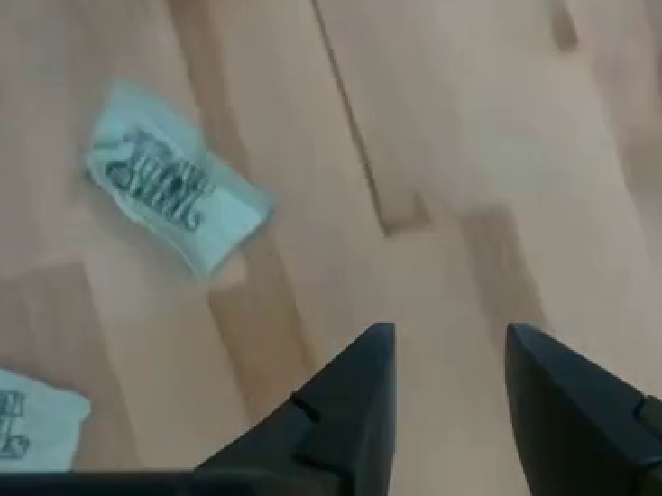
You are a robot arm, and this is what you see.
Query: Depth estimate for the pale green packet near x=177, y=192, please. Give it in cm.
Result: 17.3cm or so.
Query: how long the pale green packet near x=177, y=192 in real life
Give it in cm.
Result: Roughly 5.5cm at its longest.
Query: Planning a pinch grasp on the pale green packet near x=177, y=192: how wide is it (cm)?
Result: It measures about 3.2cm.
